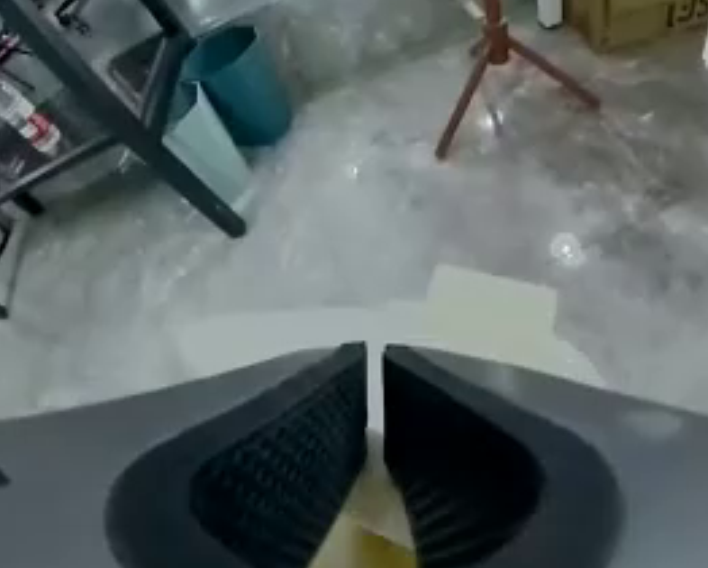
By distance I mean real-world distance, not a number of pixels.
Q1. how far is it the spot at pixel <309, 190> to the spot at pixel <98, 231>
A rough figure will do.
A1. 73 centimetres

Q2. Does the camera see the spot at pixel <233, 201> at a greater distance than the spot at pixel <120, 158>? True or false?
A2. false

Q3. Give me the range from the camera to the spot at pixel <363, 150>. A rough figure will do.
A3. 97 centimetres

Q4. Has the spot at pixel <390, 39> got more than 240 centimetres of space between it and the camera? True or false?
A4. false

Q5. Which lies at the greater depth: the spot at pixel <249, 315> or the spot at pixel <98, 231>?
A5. the spot at pixel <98, 231>

